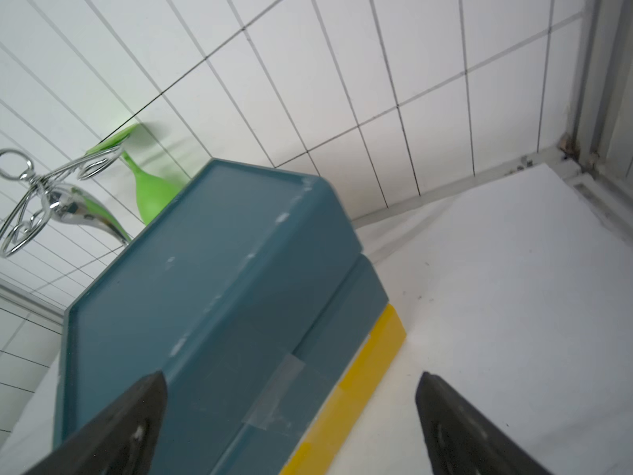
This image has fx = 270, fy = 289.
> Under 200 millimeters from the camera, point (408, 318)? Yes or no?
No
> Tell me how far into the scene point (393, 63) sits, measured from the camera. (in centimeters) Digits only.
32.0
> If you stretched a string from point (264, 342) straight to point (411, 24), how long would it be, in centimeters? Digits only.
32.9
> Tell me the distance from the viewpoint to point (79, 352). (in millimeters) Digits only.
185
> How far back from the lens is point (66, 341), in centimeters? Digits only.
19.8
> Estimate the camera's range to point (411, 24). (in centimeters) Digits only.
29.3
